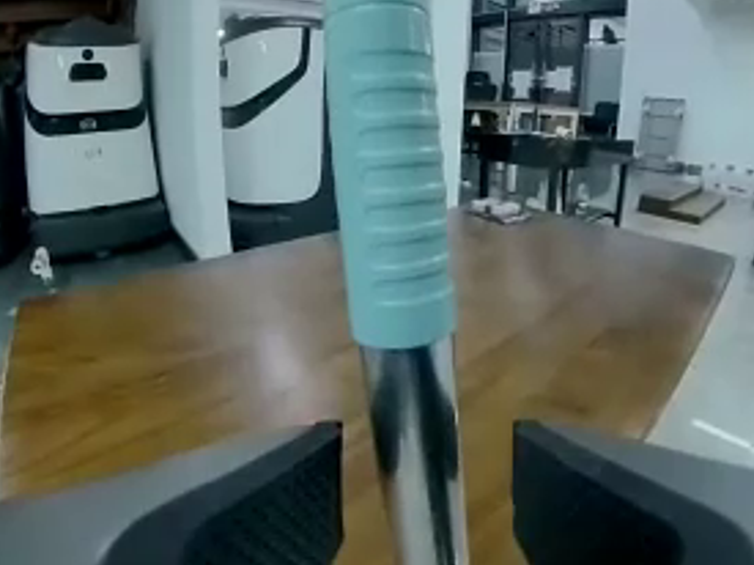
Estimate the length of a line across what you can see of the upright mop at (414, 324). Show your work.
Real size ≈ 2.3 cm
Edges: (352, 329), (453, 321)
Apparent size = √((453 - 352)² + (329 - 321)²) = 101 px
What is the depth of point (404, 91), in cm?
8.9
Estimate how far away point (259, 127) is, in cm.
163.6
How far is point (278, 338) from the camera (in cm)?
39.6
